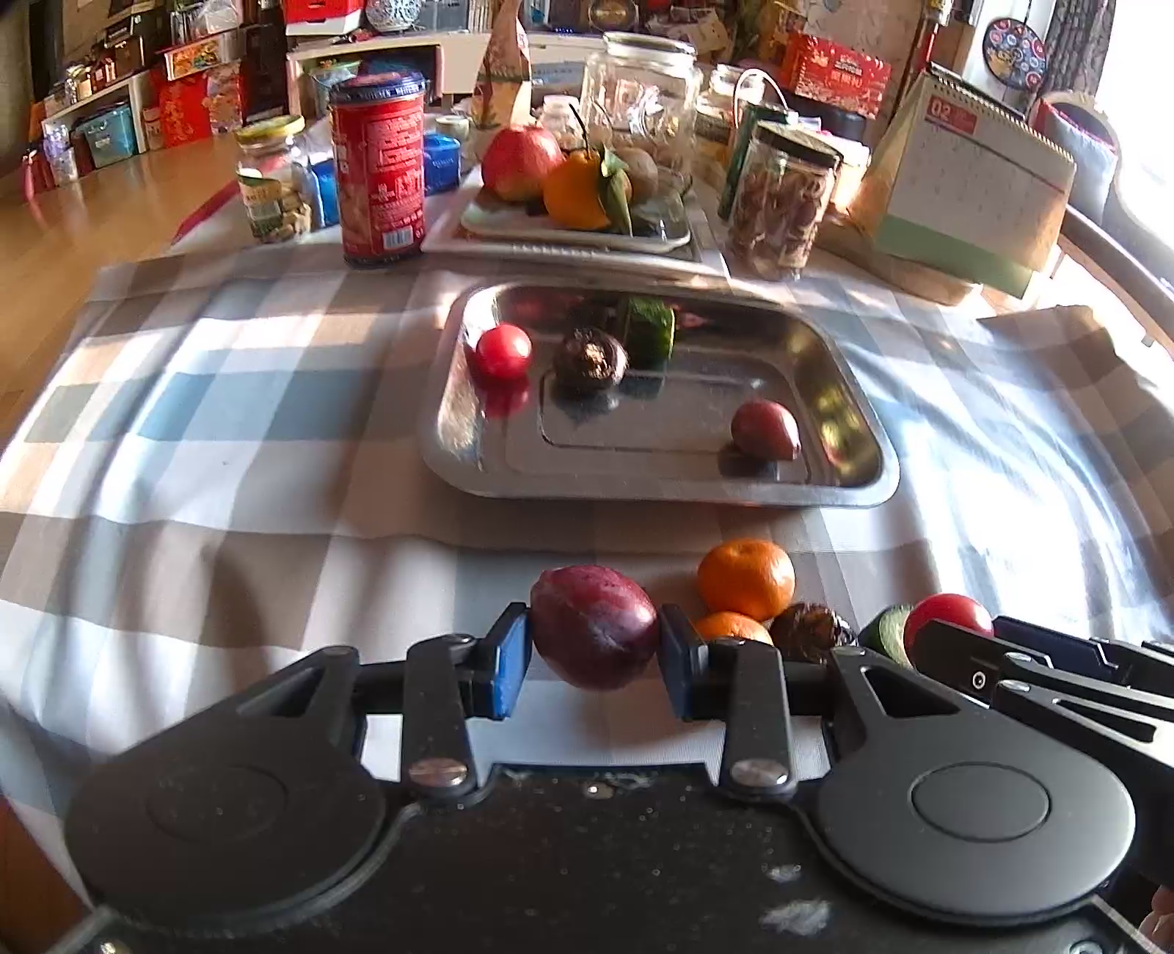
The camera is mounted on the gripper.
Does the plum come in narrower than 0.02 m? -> no
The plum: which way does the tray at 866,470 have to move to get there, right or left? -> left
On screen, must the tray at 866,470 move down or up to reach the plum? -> down
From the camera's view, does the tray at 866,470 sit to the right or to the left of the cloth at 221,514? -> right
